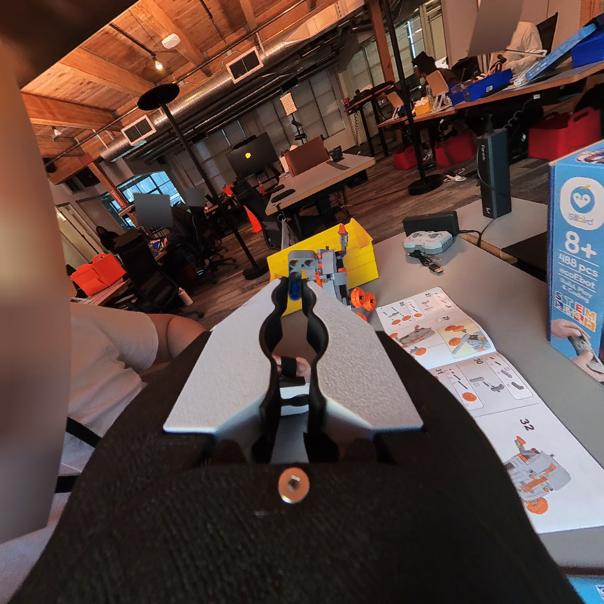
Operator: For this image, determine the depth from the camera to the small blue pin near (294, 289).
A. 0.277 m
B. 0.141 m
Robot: B.
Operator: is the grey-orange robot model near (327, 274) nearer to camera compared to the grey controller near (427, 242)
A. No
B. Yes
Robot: B.
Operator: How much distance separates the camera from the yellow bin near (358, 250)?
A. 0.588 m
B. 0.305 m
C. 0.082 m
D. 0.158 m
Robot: A.
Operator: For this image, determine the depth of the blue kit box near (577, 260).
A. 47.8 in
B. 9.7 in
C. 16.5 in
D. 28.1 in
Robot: B.
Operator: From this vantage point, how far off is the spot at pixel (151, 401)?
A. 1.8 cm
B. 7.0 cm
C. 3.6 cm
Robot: B.
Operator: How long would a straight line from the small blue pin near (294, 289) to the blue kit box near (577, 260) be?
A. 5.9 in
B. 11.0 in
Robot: B.
